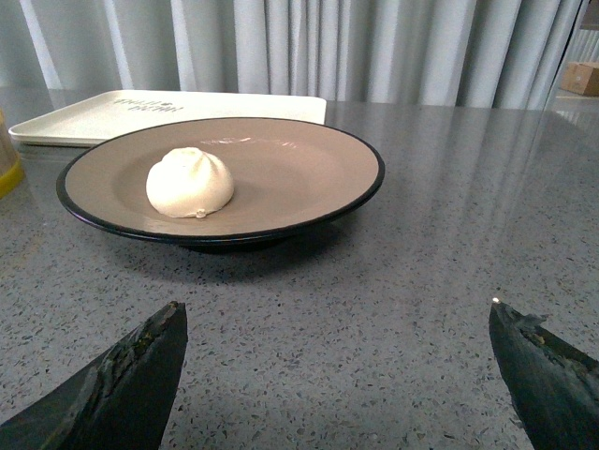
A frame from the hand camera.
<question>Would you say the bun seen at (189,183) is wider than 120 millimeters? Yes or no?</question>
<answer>No</answer>
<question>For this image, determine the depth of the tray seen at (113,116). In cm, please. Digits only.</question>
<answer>56.4</answer>
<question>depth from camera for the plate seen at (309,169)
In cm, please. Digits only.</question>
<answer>30.7</answer>
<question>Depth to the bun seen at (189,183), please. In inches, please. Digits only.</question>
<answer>9.1</answer>
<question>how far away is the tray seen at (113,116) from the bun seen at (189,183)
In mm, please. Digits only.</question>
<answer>422</answer>
